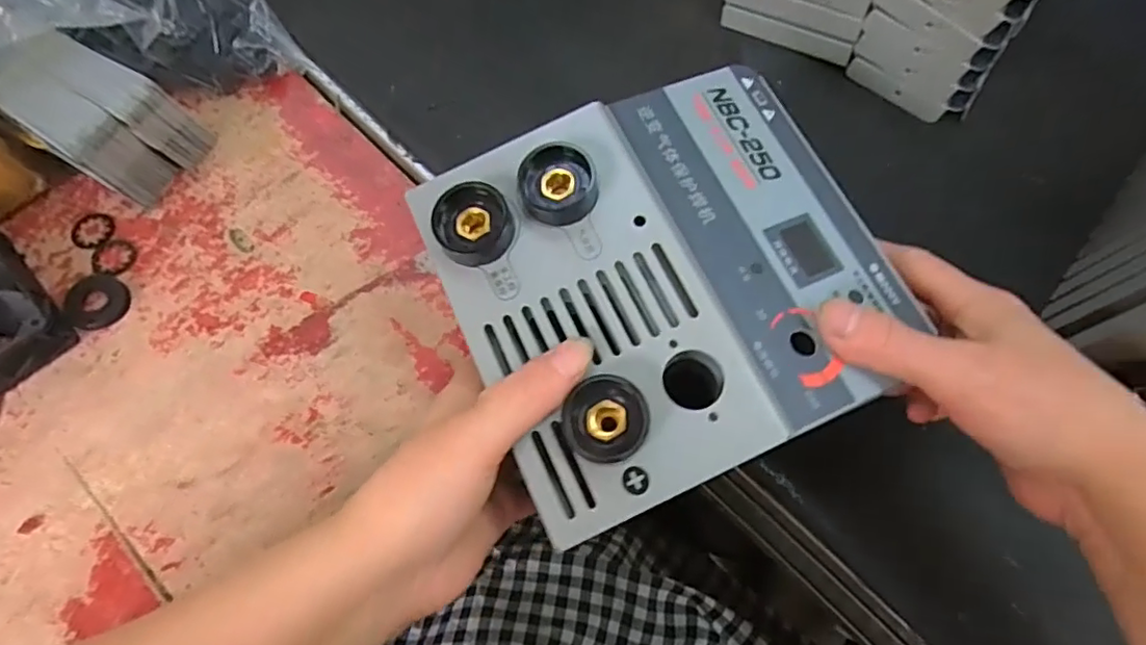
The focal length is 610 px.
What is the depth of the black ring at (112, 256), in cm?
34.8
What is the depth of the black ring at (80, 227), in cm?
35.3
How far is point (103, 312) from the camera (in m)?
0.332
